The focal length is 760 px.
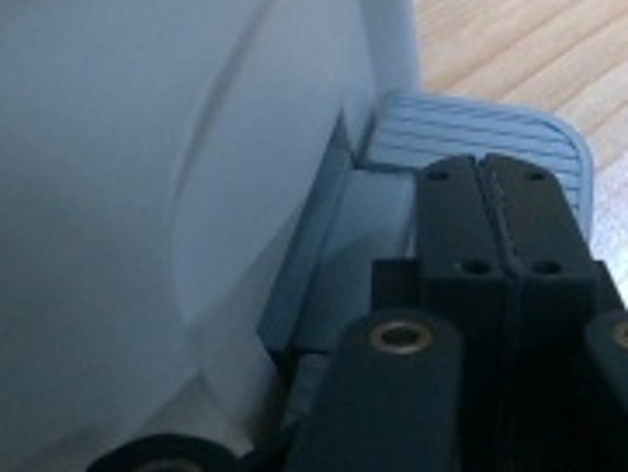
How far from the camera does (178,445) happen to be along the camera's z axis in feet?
0.217

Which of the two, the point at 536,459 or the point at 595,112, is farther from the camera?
the point at 595,112

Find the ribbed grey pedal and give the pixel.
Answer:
[525, 140]

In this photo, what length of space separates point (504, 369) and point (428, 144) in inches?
2.11

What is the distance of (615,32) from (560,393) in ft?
0.358

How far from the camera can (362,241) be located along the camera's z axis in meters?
0.113

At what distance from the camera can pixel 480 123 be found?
0.127m

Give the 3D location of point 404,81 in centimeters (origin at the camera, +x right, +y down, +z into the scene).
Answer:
(1.8, -3.0, 14.5)

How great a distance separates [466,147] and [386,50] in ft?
0.078

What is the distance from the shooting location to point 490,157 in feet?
0.357

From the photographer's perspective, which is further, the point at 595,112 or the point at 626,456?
the point at 595,112

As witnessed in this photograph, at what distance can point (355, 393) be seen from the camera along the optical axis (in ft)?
0.220

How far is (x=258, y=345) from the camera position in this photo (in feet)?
0.347

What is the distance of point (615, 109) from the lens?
0.148 metres

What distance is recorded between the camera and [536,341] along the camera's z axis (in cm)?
8.0

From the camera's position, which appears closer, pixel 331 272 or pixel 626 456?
pixel 626 456

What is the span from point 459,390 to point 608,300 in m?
0.027

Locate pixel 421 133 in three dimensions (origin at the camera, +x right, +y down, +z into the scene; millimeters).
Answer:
(19, -17, 127)
